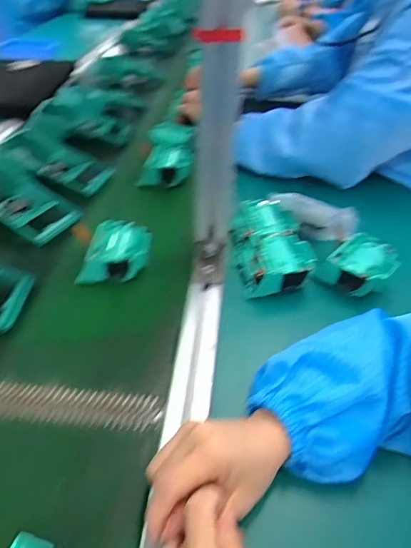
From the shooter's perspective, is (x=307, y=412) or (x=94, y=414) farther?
(x=94, y=414)

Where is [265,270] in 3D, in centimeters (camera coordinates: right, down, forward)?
(6.7, -0.4, 46.4)

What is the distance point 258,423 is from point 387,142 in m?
0.476

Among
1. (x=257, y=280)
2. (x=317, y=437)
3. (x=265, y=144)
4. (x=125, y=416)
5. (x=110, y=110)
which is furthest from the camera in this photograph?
(x=110, y=110)

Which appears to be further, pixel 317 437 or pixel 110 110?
pixel 110 110

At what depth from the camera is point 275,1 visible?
1.897 m

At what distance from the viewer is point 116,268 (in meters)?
0.482

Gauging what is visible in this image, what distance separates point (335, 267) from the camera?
484 mm

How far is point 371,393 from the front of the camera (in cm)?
31.8

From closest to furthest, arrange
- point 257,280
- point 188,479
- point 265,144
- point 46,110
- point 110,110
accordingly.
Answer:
point 188,479 < point 257,280 < point 265,144 < point 46,110 < point 110,110

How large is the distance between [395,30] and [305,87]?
1.295ft

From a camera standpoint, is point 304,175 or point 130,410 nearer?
point 130,410

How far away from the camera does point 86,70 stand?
1.118 meters

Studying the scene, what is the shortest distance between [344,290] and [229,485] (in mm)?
286

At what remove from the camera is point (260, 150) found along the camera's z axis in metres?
0.658

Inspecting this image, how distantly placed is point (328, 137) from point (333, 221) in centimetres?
13.7

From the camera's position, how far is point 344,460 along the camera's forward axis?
12.43 inches

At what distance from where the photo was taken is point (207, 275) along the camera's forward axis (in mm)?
500

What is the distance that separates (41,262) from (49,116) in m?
0.366

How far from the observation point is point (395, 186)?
69.7 cm

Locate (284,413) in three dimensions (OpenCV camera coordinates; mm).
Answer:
(62, 109, 324)

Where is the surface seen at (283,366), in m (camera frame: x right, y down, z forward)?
(0.065, 0.077, 0.345)

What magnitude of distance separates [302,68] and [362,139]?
1.206 ft
